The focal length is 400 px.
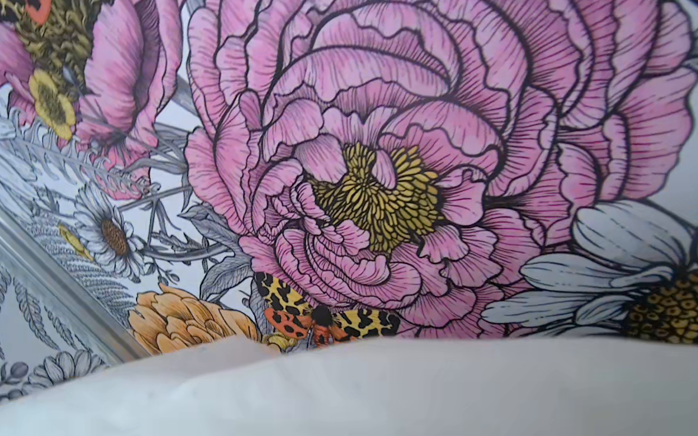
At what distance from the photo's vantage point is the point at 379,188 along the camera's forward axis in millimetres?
316

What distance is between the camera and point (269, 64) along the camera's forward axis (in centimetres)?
29.2

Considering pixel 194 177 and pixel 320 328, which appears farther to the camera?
pixel 320 328

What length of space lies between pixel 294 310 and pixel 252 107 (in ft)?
0.67

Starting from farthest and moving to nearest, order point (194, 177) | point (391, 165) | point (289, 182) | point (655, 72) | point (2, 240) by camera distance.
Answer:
point (2, 240) → point (194, 177) → point (289, 182) → point (391, 165) → point (655, 72)

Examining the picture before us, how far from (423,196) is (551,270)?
101 mm

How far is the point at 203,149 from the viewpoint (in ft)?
1.14

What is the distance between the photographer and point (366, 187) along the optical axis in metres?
0.32

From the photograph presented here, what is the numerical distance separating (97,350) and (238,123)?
0.44 m

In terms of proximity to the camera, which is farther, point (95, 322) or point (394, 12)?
point (95, 322)

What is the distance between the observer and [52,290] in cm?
50.8

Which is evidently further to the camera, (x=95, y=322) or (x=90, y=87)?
(x=95, y=322)

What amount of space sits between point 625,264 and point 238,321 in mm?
368

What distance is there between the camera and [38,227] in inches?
18.96

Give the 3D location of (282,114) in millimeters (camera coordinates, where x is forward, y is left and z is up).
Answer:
(309, 54, 73)

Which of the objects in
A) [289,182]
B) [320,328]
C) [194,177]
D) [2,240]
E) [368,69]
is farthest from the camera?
[2,240]

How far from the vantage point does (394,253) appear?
34.2cm

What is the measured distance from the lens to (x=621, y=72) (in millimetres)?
242

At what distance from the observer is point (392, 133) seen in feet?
0.96

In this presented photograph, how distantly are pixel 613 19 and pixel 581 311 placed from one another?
181mm

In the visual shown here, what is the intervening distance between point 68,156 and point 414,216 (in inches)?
14.62

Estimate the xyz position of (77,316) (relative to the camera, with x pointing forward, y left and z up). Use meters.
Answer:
(0.521, 0.406, -0.137)

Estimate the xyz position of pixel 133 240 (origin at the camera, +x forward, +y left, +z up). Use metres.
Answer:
(0.439, 0.259, -0.024)
